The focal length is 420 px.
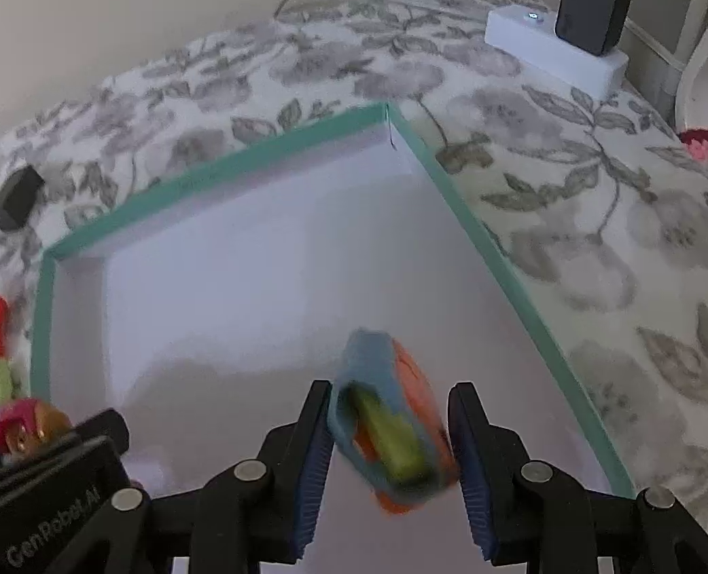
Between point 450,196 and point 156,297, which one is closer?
point 450,196

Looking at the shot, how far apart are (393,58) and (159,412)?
303 millimetres

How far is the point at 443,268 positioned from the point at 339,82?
18.5cm

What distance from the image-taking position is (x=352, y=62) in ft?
1.009

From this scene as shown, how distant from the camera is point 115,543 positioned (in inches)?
2.14

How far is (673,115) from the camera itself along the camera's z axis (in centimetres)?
30.4

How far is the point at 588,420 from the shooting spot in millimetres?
130

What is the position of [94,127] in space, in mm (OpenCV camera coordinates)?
(-259, -154, 333)

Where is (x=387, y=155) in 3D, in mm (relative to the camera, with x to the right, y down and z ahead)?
(19, -79, 242)

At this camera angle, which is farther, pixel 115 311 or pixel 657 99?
pixel 657 99

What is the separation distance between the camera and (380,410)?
104mm

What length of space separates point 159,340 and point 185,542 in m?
0.157

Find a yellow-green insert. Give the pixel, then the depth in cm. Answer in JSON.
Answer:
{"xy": [389, 418], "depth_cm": 10.2}

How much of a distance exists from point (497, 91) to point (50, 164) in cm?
40.9

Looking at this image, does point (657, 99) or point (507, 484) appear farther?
point (657, 99)

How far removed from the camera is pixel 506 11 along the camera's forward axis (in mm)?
280

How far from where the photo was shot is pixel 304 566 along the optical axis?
0.463ft

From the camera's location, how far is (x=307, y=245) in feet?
0.713
